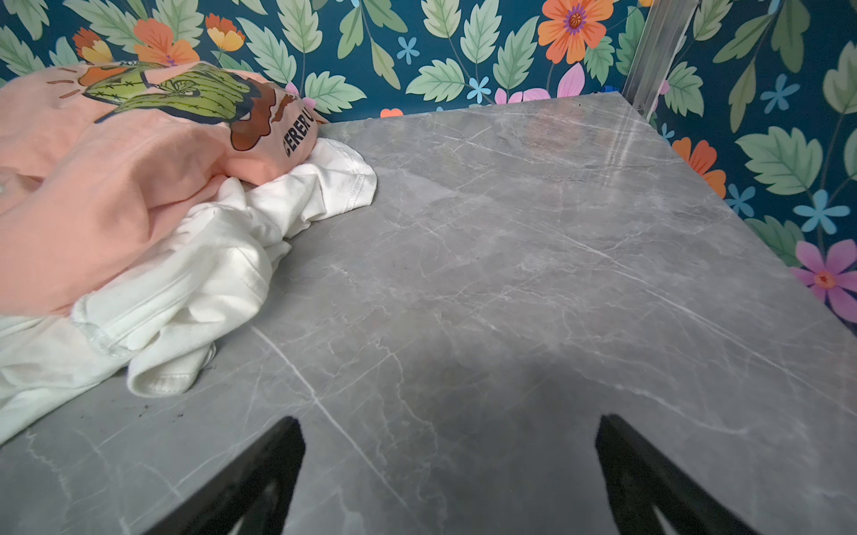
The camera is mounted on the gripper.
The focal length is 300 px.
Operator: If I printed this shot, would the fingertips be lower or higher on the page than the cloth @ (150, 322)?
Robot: Lower.
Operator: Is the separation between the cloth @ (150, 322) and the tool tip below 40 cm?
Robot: Yes.
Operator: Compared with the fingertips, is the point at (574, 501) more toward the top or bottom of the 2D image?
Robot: Bottom.
